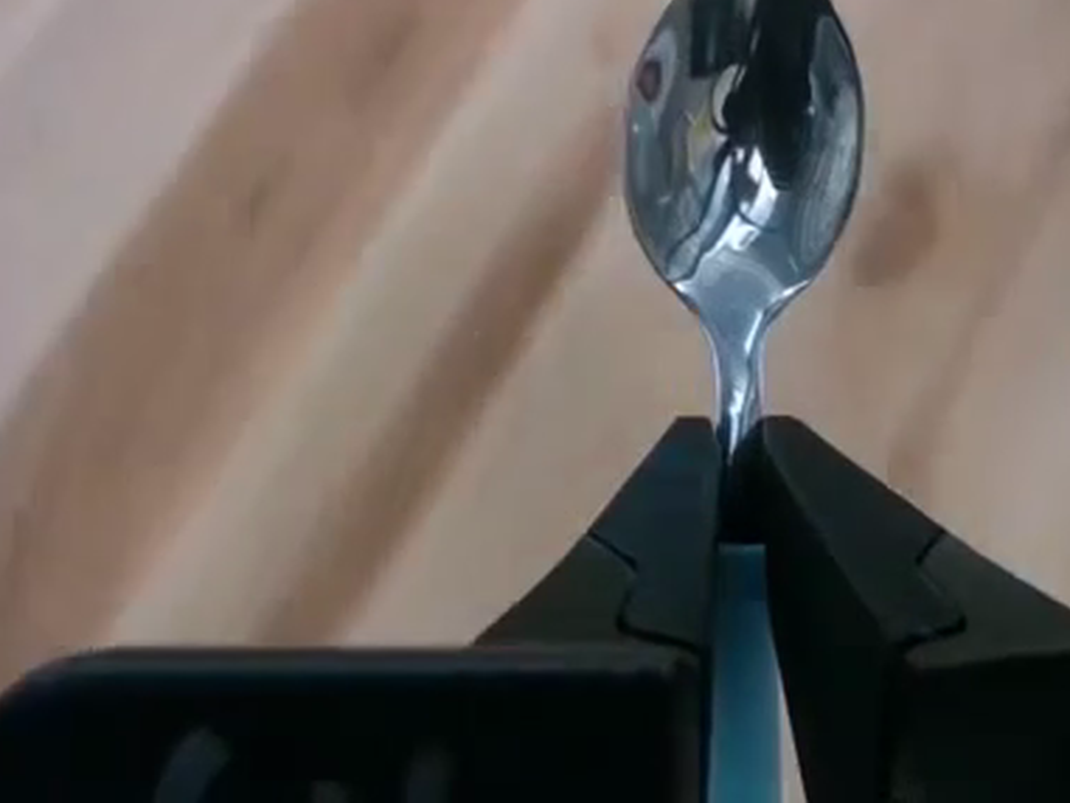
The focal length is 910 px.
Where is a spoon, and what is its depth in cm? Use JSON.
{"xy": [745, 85], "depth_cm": 10.1}
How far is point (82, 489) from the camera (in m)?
0.189
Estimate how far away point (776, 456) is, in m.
0.092
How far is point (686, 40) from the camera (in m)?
0.103
